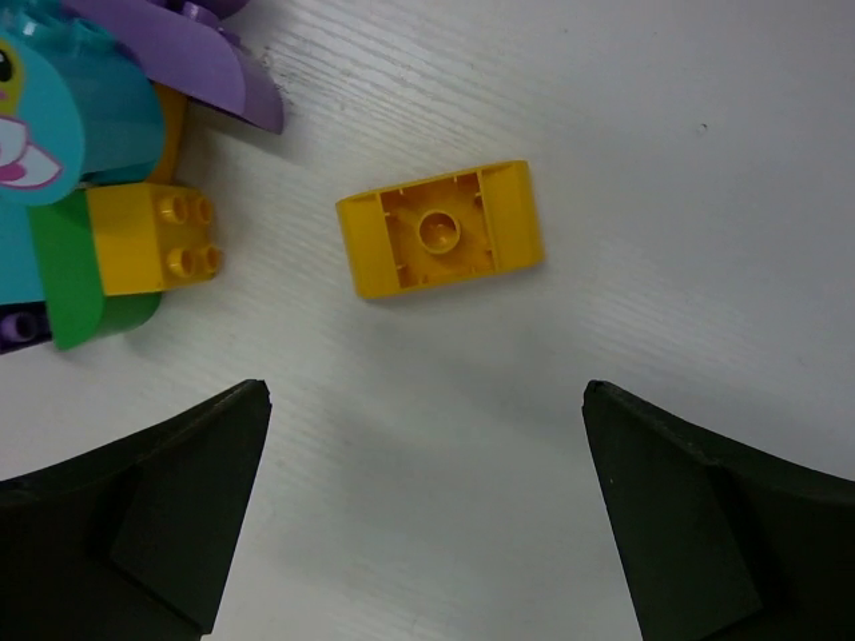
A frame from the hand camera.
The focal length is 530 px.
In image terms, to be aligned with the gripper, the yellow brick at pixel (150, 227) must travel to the right.
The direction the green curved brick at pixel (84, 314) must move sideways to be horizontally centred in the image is right.
